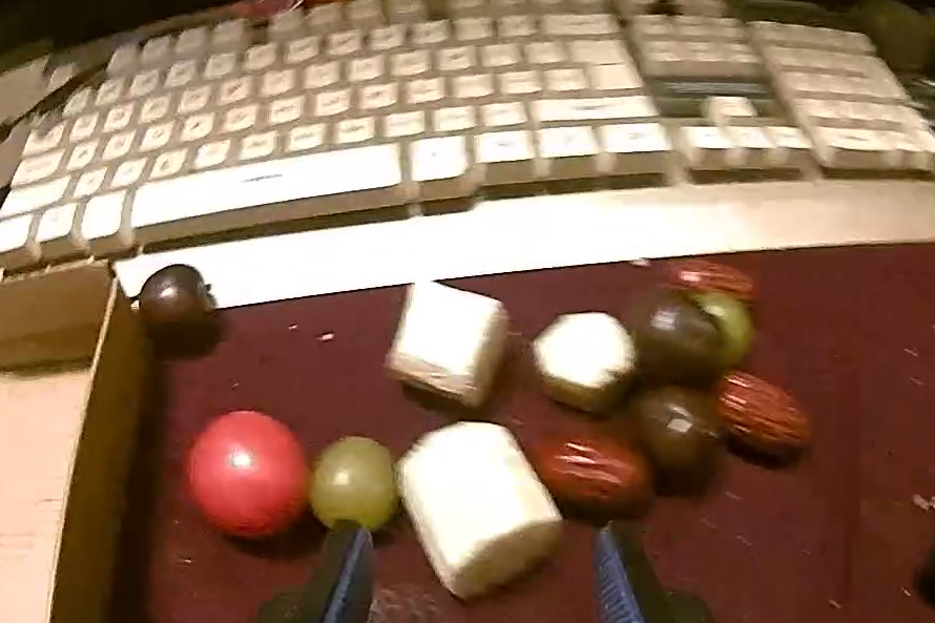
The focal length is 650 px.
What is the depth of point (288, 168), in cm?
21.6
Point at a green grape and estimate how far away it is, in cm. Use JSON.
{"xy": [353, 481], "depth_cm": 15.2}
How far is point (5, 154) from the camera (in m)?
0.987
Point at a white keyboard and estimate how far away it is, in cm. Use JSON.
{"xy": [470, 120], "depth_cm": 22.6}
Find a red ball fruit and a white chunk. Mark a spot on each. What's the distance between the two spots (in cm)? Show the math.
Red ball fruit: at (244, 473), depth ≈ 14.5 cm
White chunk: at (476, 506), depth ≈ 13.8 cm
Difference across the image ≈ 5.5 cm
Depth difference = 14.5 - 13.8 = 0.7 cm
Distance = sqrt(difference across the image^2 + depth difference^2) = sqrt(5.5^2 + 0.7^2) = 5.5 cm
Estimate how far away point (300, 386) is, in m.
0.191
